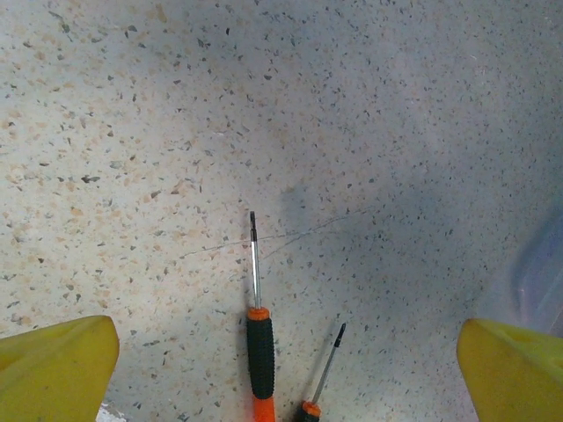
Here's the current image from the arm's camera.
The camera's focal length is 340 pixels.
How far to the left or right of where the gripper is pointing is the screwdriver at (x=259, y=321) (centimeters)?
1.4 centimeters left, more or less.
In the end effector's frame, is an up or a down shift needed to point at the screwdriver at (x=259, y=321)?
The gripper should go down.
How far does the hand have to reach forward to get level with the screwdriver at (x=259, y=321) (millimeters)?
Around 60 millimeters forward.
